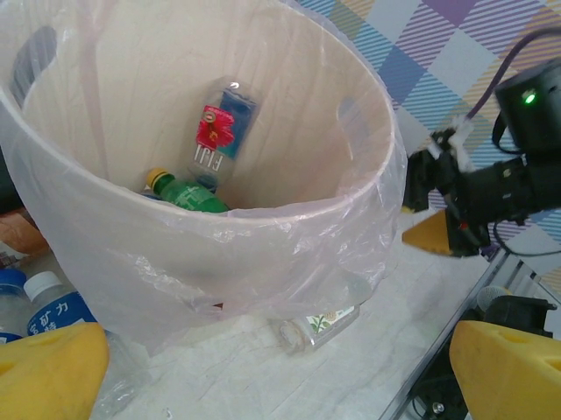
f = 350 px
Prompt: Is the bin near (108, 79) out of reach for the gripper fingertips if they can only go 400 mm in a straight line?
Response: no

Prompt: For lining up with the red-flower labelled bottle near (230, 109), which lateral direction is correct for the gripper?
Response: left

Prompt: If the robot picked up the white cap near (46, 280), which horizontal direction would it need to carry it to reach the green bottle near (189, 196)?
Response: right

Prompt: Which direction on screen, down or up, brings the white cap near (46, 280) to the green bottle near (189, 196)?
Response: up

